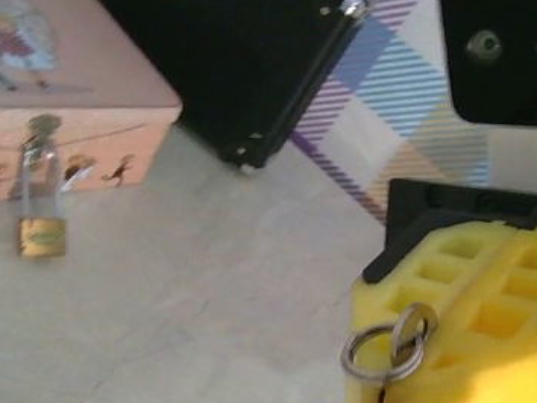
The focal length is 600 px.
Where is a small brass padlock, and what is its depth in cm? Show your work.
Position in the image: (41, 235)
Opposite edges: (42, 115), (42, 256)
Apparent size = 256 - 115 = 141 px
Real size ≈ 9.4 cm
Depth = focal length × real size / apparent size = 600 × 9.4 / 141 = 40.0 cm
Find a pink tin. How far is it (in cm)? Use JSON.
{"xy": [8, 70], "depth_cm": 39.0}
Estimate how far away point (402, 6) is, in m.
0.68
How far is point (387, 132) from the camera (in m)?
0.74
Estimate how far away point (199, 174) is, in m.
0.58
